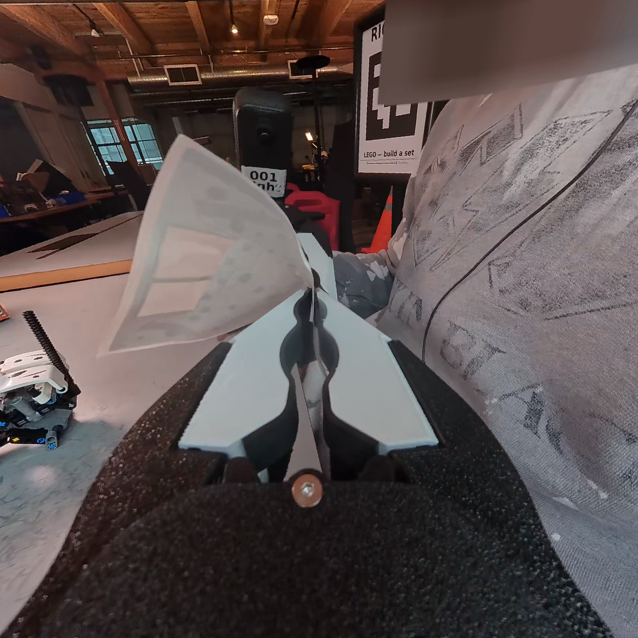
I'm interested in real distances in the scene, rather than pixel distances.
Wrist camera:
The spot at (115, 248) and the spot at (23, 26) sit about six hundred thirty centimetres from each other.
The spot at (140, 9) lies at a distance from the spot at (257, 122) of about six hundred eighty-five centimetres.
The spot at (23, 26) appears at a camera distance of three hundred eighty-eight centimetres.
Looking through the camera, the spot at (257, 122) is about twenty centimetres away.
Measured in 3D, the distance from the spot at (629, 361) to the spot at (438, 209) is seventeen centimetres.
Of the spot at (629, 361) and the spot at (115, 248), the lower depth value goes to the spot at (629, 361).
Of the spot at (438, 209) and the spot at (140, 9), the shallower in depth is the spot at (438, 209).
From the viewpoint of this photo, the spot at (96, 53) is four hundred seventy-eight centimetres away.
